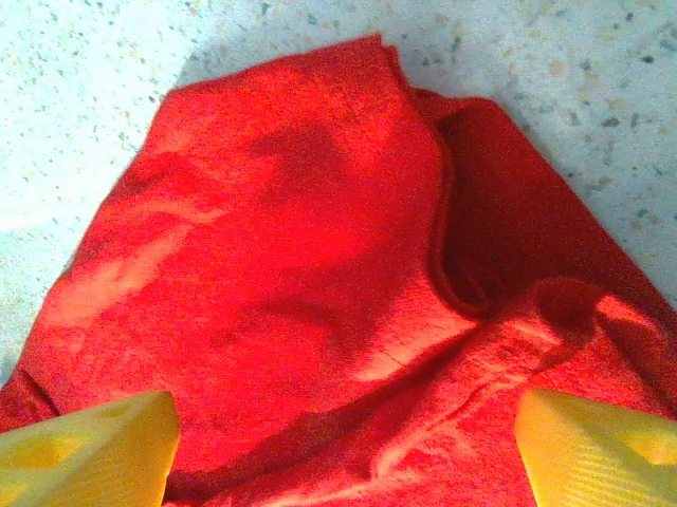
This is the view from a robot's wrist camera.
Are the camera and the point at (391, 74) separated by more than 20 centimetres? No
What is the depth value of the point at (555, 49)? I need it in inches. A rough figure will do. Roughly 3 inches
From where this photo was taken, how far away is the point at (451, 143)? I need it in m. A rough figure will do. Roughly 0.10 metres
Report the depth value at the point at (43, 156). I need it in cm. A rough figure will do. Roughly 22 centimetres
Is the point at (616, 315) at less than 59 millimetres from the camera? No
